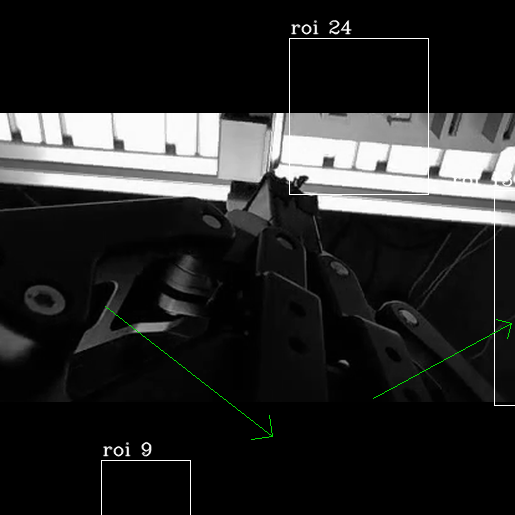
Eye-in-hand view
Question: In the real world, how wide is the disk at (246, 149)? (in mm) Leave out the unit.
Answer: 20

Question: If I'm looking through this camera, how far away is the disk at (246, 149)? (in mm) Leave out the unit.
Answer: 200

